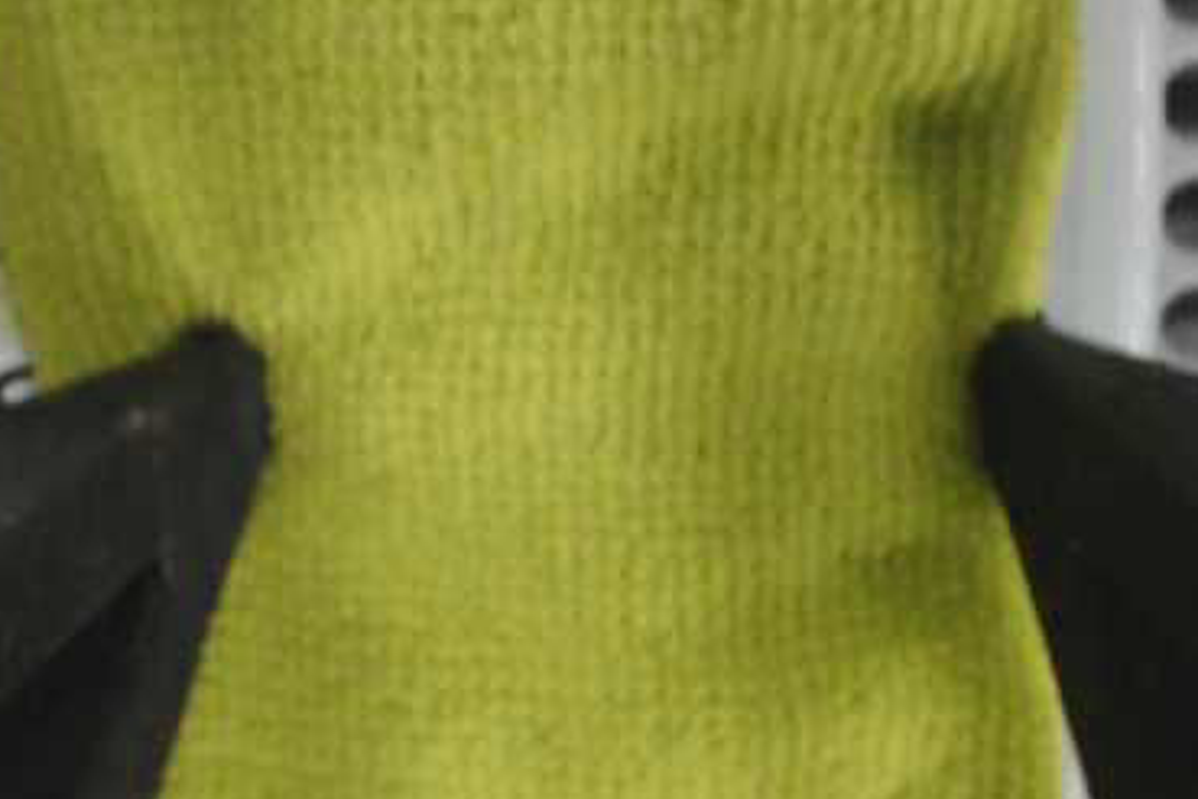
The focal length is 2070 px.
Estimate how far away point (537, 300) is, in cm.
16.2
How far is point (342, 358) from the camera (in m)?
0.162
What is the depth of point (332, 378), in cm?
16.3
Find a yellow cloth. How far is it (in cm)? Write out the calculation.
Location: (637, 443)
Edge pixels: (11, 259), (1037, 259)
Apparent size = 1037 - 11 = 1026 px
Physical size ≈ 8.1 cm
Depth = focal length × physical size / apparent size = 2070 × 8.1 / 1026 = 16.3 cm
